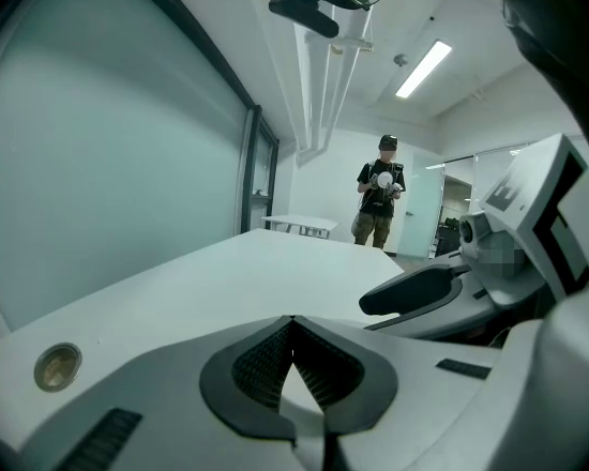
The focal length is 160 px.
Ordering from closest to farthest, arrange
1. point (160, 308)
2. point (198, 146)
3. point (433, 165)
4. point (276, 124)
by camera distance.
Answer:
point (160, 308), point (198, 146), point (276, 124), point (433, 165)

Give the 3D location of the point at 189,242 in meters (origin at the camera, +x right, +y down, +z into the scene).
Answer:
(-0.639, 0.039, 0.879)

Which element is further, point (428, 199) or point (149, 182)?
point (428, 199)

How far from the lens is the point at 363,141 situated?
2.94 meters

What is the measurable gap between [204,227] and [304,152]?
280.4 cm

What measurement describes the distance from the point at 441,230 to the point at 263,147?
3026 millimetres

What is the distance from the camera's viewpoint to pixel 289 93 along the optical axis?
4.195 feet

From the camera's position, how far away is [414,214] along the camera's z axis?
3129mm

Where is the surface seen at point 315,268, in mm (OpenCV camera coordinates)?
(55, 86, 415)

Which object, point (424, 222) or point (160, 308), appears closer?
point (160, 308)

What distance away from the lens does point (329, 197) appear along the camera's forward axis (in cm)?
325.1

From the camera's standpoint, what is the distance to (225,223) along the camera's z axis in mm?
1298

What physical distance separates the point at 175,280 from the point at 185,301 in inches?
2.71

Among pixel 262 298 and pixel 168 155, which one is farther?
pixel 168 155

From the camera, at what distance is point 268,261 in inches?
16.13

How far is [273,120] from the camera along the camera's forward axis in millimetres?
1533

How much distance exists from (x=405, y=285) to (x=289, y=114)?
5.810 ft

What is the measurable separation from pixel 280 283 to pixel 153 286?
23.5 centimetres

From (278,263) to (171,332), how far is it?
11.12 inches

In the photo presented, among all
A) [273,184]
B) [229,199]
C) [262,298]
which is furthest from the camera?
[273,184]

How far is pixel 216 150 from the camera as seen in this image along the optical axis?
98.3 centimetres

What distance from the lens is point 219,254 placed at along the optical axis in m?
0.40

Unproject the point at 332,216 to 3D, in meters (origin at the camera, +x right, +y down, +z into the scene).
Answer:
(0.795, -0.396, 3.326)
